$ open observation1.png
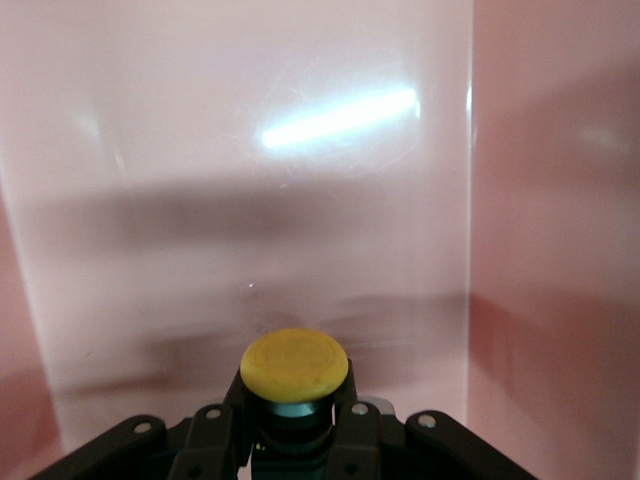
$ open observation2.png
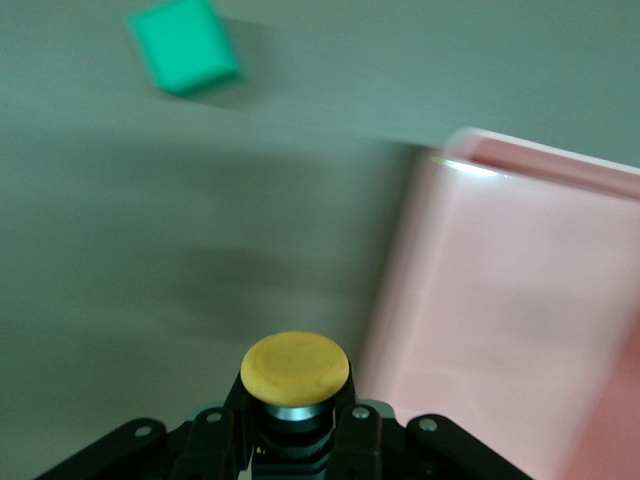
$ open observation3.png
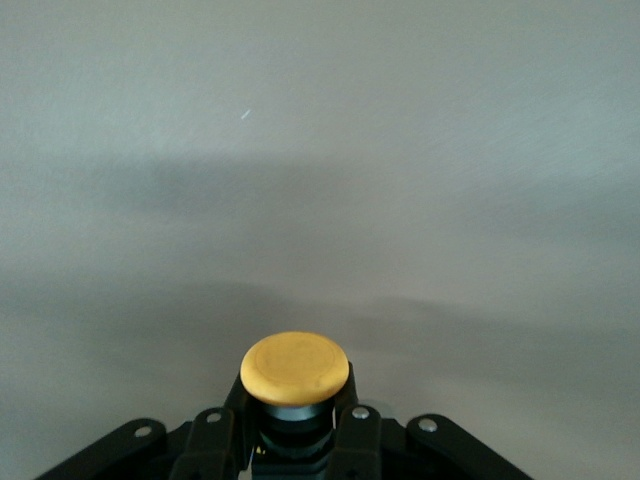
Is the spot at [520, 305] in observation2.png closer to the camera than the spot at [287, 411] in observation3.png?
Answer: no
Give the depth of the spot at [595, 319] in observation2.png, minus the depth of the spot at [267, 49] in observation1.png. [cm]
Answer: 18 cm
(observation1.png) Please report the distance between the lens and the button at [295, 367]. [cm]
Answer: approx. 13 cm
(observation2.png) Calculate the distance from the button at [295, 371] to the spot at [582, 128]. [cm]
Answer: approx. 32 cm
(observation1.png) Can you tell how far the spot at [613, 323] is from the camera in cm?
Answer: approx. 11 cm
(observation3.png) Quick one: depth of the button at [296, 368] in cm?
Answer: approx. 13 cm
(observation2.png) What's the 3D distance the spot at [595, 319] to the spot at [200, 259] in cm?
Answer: approx. 36 cm
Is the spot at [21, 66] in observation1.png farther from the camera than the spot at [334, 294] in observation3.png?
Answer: no
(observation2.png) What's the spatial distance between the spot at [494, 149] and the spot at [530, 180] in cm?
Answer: approx. 9 cm
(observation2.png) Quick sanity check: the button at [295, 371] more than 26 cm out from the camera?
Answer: no
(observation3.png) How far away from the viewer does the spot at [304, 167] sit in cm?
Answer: approx. 21 cm
